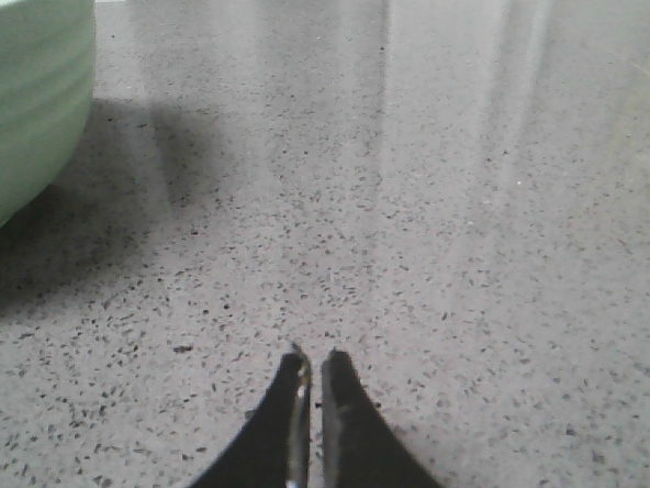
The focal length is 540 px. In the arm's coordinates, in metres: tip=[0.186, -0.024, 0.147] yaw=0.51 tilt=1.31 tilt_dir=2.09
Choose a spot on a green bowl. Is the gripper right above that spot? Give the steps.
Green bowl: pixel (25, 43)
Going straight down, the gripper lands at: (322, 484)
Error right in the image: about -0.083 m
Error up in the image: about 0.096 m
Image right, in the arm's axes = (cos(yaw), sin(yaw)) = (cos(0.51), sin(0.51)) = (0.873, 0.488)
Image up, in the arm's axes = (-sin(yaw), cos(yaw)) = (-0.488, 0.873)
Move = error right * image right + error up * image up = -0.083 * (0.873, 0.488) + 0.096 * (-0.488, 0.873) = (-0.119, 0.043) m
Goal = tip + move = (0.186, -0.024) + (-0.119, 0.043) = (0.067, 0.019) m
Distance to move = sqrt((-0.119)^2 + 0.043^2) = 0.127 m
Lined up (within 0.02 m)? 0.127 >= 0.02, so no
